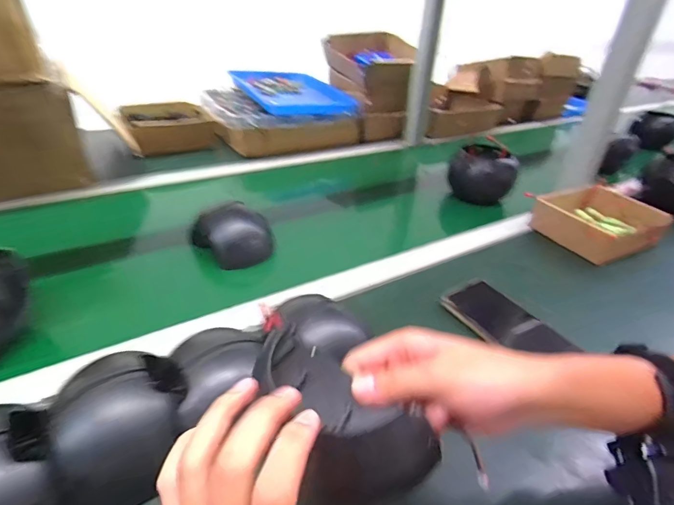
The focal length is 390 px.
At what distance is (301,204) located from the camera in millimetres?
1148

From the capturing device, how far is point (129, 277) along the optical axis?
813 mm

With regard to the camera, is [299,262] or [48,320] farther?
[299,262]

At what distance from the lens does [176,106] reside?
0.964 meters

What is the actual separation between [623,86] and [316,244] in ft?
2.737

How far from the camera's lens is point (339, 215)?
1192 millimetres

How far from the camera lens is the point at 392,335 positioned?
0.252 m

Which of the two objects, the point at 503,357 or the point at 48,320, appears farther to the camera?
the point at 48,320

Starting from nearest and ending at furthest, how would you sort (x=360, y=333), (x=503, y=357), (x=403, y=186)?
(x=503, y=357) < (x=360, y=333) < (x=403, y=186)

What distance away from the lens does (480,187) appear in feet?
2.406

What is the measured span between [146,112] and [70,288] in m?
0.463

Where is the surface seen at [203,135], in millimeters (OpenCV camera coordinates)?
(-298, -263, 870)

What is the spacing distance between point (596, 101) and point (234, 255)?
0.655m

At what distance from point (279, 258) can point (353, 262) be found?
23.5cm

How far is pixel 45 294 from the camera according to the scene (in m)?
0.711

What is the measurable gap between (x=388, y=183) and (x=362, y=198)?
8.9 cm

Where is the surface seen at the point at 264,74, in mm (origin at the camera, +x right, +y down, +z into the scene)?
(-205, -505, 1098)

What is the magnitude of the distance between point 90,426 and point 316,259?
946 millimetres

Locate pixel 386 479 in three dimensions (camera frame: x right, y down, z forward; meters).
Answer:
(0.028, 0.129, 0.219)

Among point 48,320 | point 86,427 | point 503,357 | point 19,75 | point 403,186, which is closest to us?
point 503,357

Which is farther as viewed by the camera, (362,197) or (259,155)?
(362,197)

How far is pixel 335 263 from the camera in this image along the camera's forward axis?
1245mm

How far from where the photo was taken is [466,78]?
1.219 metres
